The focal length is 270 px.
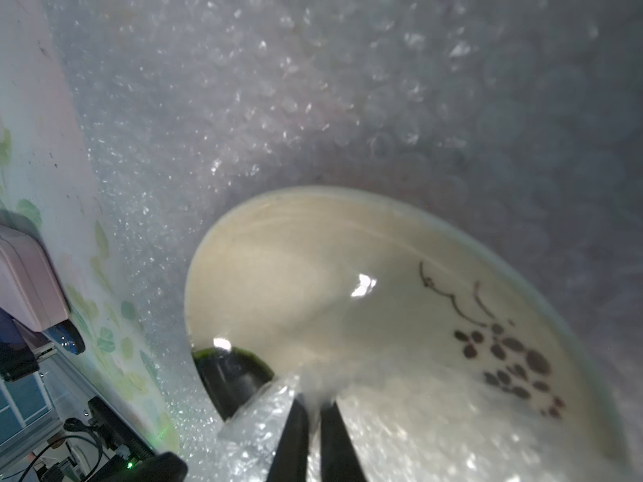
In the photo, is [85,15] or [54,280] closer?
[85,15]

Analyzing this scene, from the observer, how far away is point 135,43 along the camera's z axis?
0.352 feet

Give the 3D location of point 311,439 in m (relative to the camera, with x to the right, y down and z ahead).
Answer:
(-0.004, 0.057, 0.082)

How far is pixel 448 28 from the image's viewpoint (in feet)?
0.216

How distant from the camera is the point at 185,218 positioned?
129mm

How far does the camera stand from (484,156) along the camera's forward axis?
71 millimetres

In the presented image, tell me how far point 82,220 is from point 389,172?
0.216 meters

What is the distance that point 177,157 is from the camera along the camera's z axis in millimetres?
118

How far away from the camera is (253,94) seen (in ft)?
0.301

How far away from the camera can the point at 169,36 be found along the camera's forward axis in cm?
9.9

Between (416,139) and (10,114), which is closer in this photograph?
(416,139)

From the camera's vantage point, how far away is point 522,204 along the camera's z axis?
71 millimetres

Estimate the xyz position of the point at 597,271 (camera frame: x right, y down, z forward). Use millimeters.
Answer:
(65, 7, 69)

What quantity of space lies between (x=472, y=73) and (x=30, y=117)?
252 mm

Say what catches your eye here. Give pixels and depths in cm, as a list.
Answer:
- small round cream plate [314, 284]: 9.0 cm

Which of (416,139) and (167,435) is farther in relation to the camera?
(167,435)

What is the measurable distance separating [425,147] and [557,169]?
0.029 meters

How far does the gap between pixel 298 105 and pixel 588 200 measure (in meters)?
0.078
